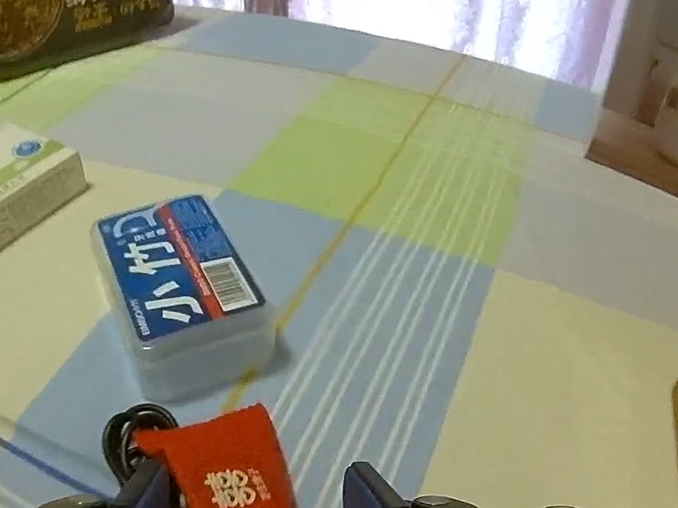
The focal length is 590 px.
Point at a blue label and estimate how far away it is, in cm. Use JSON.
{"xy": [179, 270], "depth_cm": 22.3}
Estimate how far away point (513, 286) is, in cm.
26.0
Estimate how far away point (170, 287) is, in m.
0.217
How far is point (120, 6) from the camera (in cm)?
43.2
